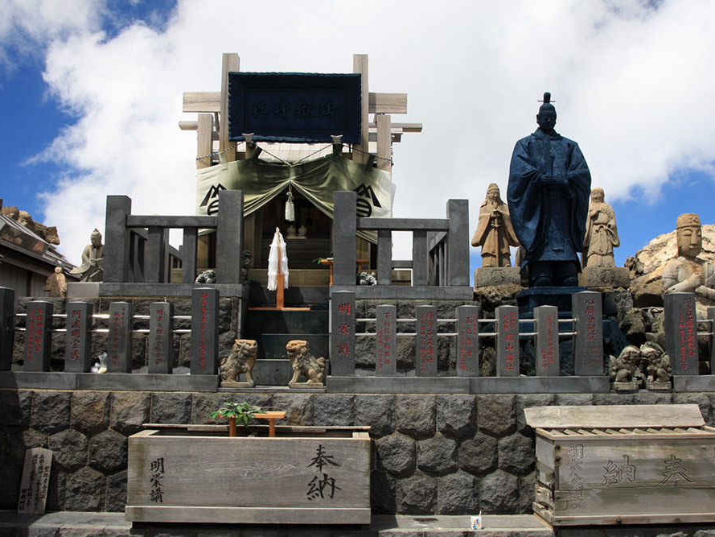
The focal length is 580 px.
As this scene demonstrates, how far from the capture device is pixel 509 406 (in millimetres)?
6958

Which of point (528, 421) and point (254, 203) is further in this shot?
point (254, 203)

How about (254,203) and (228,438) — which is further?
(254,203)

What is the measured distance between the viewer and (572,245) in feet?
30.5

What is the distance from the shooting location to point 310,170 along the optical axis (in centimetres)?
1352

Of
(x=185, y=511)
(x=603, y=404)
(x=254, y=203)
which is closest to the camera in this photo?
(x=185, y=511)

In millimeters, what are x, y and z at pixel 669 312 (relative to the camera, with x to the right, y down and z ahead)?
(3882, 550, 7305)

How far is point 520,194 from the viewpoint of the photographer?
9.31 meters

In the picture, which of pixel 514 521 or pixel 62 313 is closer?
pixel 514 521

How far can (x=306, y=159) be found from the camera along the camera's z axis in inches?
557

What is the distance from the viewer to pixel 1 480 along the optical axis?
6.80m

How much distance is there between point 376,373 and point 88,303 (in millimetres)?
3683

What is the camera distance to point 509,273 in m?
12.1

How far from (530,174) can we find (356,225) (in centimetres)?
285

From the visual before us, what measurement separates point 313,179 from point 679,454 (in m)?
9.41

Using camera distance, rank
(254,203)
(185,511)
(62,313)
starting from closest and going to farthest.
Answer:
(185,511)
(62,313)
(254,203)

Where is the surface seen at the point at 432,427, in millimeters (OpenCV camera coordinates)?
(883, 1874, 6889)

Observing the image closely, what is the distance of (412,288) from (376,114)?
6.89 meters

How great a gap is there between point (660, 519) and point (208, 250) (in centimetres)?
1042

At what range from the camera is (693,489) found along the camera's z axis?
635 cm

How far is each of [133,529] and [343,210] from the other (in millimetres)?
5073

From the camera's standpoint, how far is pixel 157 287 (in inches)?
336

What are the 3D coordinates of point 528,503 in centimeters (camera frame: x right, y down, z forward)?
(200, 276, 688)
